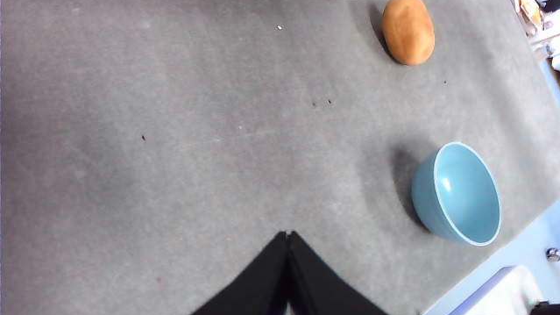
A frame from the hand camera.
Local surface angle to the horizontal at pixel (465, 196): 61°
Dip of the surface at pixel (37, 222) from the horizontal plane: 0°
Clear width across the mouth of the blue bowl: 110 millimeters
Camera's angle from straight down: 38°
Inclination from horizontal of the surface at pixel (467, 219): 65°
